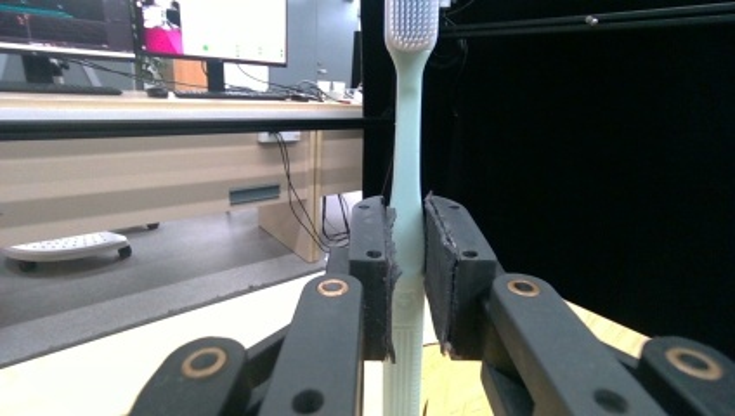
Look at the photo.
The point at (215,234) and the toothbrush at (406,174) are 2.16m apart.
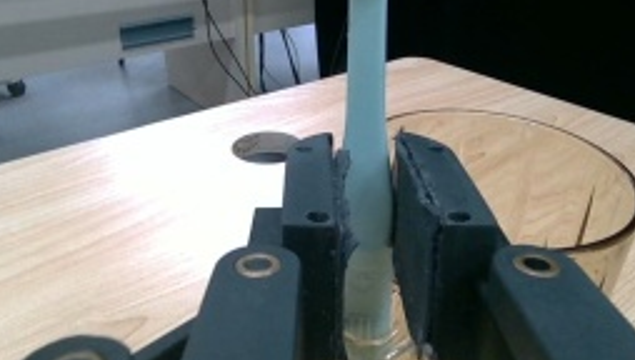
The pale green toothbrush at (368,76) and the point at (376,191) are 0.02m apart.
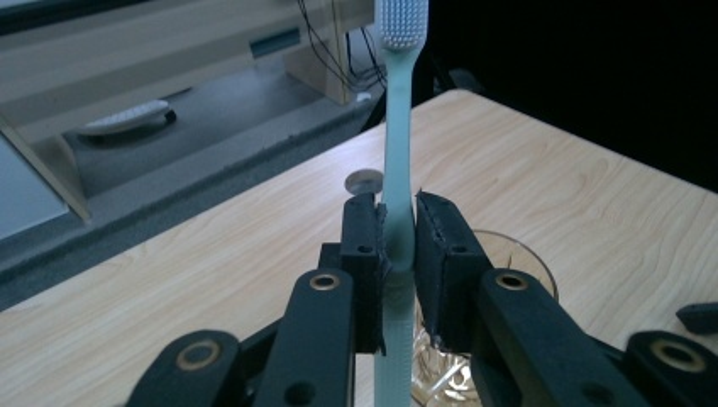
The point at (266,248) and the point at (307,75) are 1.76m apart.
